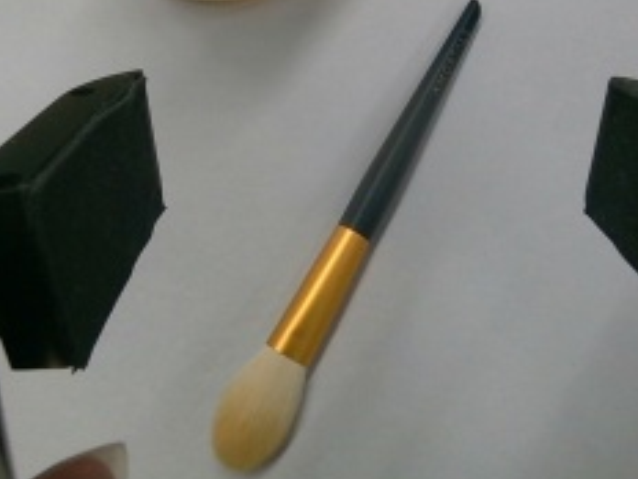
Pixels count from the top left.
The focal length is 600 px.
Can the hand, opened 3 centimetres, get around the gold ferrule? Yes or no?
Yes.
Roughly how long would you say the gold ferrule is? Use centimeters. Round it.
The overall length of the gold ferrule works out to 5 centimetres.
What is the depth value of the makeup brush? Use centimeters. Round it.
The picture puts the makeup brush at a depth of 18 centimetres.
How far off is the gold ferrule from whoever took this picture? Use centimeters. Round it.
The camera is separated from the gold ferrule by 19 centimetres.
